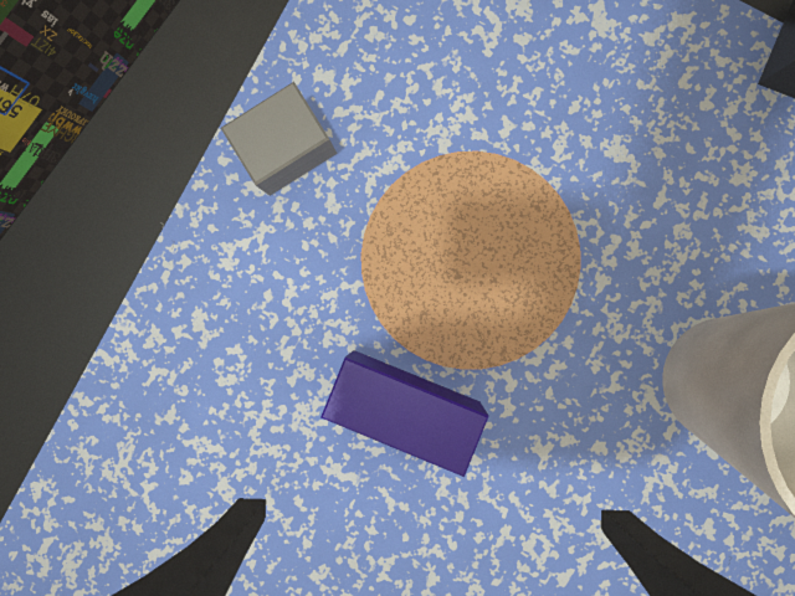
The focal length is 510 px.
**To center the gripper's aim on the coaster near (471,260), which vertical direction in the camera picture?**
Up

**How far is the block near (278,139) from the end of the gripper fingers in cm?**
Around 15.7 centimetres

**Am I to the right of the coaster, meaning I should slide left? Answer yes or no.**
No

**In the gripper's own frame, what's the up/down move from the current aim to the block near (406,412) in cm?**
0.8 centimetres up

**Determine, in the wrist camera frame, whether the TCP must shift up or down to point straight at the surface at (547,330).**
Up

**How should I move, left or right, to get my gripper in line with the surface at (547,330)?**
Right

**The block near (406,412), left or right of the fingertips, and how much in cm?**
0.6 centimetres left

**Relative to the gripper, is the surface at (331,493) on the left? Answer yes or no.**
Yes

